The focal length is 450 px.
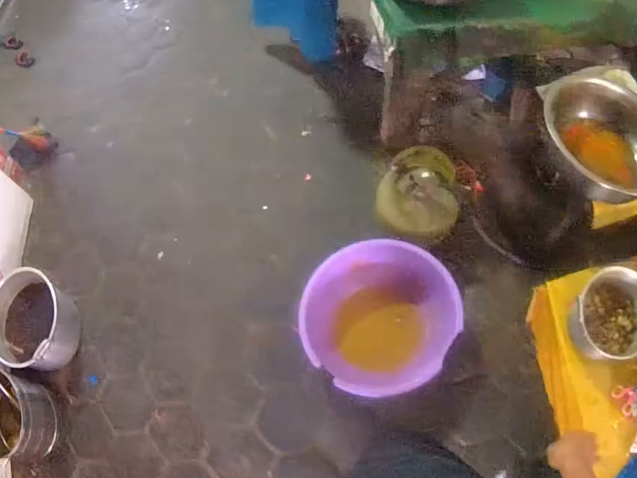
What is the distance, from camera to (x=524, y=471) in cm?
110.6

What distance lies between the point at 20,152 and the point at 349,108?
1408 millimetres

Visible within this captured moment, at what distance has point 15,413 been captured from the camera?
103.0cm

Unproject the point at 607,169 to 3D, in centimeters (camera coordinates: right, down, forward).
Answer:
(79.7, -17.2, 105.7)

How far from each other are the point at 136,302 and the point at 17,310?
1.377 ft

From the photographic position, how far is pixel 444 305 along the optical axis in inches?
45.10

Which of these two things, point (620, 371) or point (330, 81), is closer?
point (620, 371)

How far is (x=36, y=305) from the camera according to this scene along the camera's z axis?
121.8 centimetres

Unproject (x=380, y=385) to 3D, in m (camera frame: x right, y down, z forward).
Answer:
(0.156, 0.384, 1.131)

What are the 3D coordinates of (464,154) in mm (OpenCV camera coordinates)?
(532, -302, 1573)

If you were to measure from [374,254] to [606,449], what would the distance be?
2.649 ft

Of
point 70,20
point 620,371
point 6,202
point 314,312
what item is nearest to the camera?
point 620,371

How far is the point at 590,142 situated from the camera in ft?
3.45

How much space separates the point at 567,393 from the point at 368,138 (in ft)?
3.70

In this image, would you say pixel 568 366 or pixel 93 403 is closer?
pixel 568 366

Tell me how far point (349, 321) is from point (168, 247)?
2.251ft

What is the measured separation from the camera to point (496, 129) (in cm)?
158.3

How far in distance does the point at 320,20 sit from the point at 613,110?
3.434 ft

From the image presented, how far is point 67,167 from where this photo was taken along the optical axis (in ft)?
5.58

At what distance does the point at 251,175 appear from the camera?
1590mm

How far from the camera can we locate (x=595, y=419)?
0.86 meters

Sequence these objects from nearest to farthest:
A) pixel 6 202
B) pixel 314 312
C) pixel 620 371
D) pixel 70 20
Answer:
pixel 620 371, pixel 314 312, pixel 6 202, pixel 70 20
